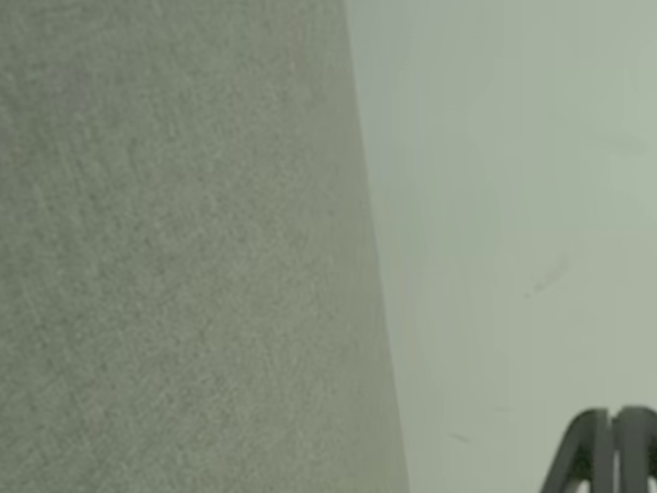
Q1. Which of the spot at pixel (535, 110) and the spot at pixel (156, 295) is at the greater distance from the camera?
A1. the spot at pixel (535, 110)

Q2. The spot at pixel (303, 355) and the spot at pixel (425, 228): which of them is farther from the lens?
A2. the spot at pixel (425, 228)

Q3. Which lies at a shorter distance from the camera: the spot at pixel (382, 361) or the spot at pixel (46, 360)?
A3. the spot at pixel (46, 360)

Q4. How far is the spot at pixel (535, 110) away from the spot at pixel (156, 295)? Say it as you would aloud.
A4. forty centimetres

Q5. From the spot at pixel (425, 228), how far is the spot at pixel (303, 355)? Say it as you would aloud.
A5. thirty-three centimetres

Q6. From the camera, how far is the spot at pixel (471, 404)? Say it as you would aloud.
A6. sixty-seven centimetres

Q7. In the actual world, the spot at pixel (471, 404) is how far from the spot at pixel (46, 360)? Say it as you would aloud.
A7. fifty-two centimetres

